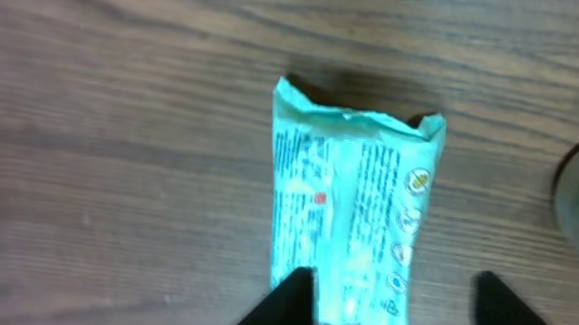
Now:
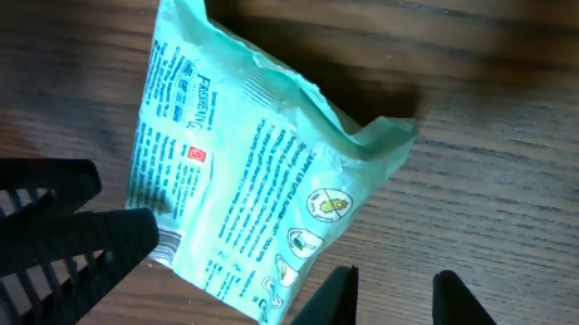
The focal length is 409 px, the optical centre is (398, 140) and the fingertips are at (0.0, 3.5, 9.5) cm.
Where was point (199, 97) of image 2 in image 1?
[317, 153]
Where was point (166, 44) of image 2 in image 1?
[287, 131]
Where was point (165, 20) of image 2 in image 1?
[280, 119]
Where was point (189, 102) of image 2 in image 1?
[311, 160]
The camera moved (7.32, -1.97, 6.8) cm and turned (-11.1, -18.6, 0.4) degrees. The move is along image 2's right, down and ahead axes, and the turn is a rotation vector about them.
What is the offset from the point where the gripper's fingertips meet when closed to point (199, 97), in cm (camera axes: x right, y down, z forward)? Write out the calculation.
In image 1: (317, 153)
Lens distortion: small
Corrected for the turn = (317, 153) rotated by (11.1, 18.6, -0.4) degrees = (451, 73)
Disparity in x = 451 - 199 = 252 px
Pixels from centre = 451 - 398 = 53 px
Depth = (focal length * move right - pixels from centre * move ahead) / disparity = (409 * 7.32 - 53 * 6.8) / 252 = (2993.88 - 360.4) / 252 = 2633.48 / 252 = 10.5 cm
Right of the camera = (x - centre x) * depth / focal length = (199 - 398) * 10.5 / 409 = -5.1 cm
Down from the camera = (y - centre y) * depth / focal length = (97 - 140) * 10.5 / 409 = -1.1 cm
Offset = (right, down, depth) - fingertips = (-5.1, -1.1, 10.5) - (0.0, 3.5, 9.5) = (-5.1, -4.6, 1.0) cm
Would the fingertips close on that exact spot? no
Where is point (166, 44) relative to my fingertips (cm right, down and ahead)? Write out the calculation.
In image 1: (287, 131)
Lens distortion: small
Corrected for the turn = (287, 131) rotated by (11.1, 18.6, -0.4) degrees = (422, 52)
Disparity in x = 422 - 166 = 256 px
Pixels from centre = 422 - 398 = 24 px
Depth = (focal length * move right - pixels from centre * move ahead) / disparity = (409 * 7.32 - 24 * 6.8) / 256 = (2993.88 - 163.2) / 256 = 2830.68 / 256 = 11.1 cm
Right of the camera = (x - centre x) * depth / focal length = (166 - 398) * 11.1 / 409 = -6.3 cm
Down from the camera = (y - centre y) * depth / focal length = (44 - 140) * 11.1 / 409 = -2.6 cm
Offset = (right, down, depth) - fingertips = (-6.3, -2.6, 11.1) - (0.0, 3.5, 9.5) = (-6.3, -6.1, 1.6) cm
Would the fingertips close on that exact spot? no
